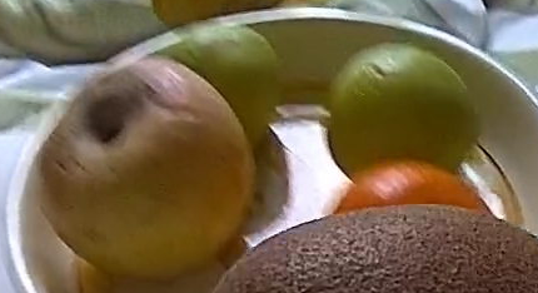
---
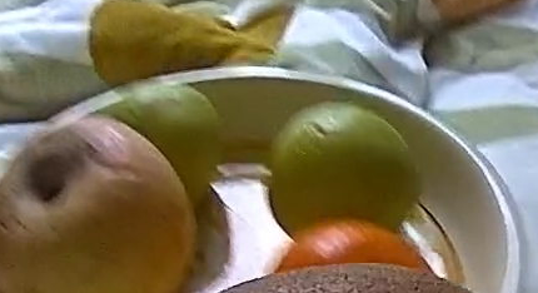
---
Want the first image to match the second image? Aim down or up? up
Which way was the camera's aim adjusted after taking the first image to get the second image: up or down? up
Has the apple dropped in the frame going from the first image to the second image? yes
